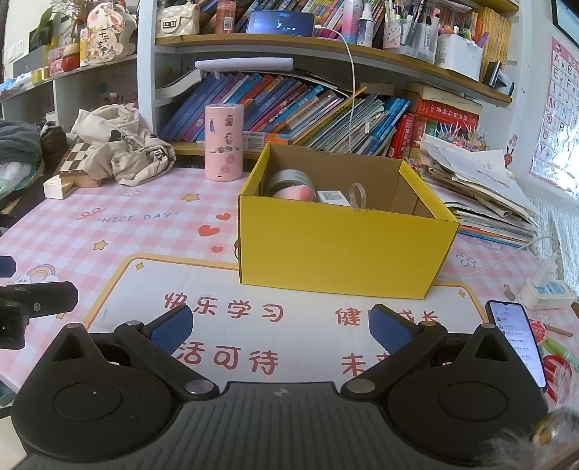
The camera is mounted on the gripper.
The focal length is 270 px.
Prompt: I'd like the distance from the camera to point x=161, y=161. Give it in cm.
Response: approximately 58 centimeters

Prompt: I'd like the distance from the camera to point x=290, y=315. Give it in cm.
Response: approximately 29 centimeters

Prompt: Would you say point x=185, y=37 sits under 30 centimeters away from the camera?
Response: no

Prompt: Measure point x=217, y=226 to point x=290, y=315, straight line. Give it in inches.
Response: approximately 8 inches

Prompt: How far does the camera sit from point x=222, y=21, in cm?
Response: approximately 47 centimeters

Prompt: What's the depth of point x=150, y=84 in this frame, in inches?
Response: approximately 20 inches

